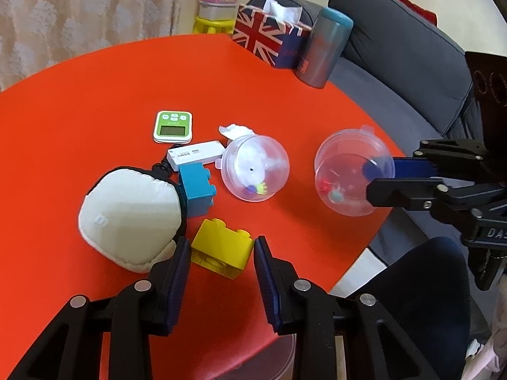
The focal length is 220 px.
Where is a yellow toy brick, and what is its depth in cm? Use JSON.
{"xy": [221, 252], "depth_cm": 11.5}
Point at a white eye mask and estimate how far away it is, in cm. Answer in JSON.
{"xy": [132, 216], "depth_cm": 15.3}
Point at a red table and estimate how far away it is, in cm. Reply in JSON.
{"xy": [40, 148], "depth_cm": 18.8}
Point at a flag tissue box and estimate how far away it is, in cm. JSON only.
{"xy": [272, 36], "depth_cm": 33.8}
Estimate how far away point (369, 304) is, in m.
0.06
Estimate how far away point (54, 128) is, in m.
0.21
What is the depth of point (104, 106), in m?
0.24
